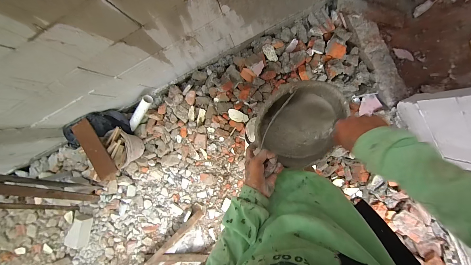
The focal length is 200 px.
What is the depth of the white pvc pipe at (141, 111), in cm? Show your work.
Edge pixels: (150, 95), (130, 128)
Real span ~ 25.0 cm
Apparent span = sqrt((150 - 130)**2 + (128 - 95)**2) = 39 px
Distance from the camera = focal length * real span / apparent span = 200 * 25.0 / 39 = 128.2 cm
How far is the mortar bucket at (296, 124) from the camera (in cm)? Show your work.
Edge pixels: (257, 115), (349, 115)
Real span ~ 24.5 cm
Apparent span = 349 - 257 = 92 px
Distance from the camera = focal length * real span / apparent span = 200 * 24.5 / 92 = 53.3 cm
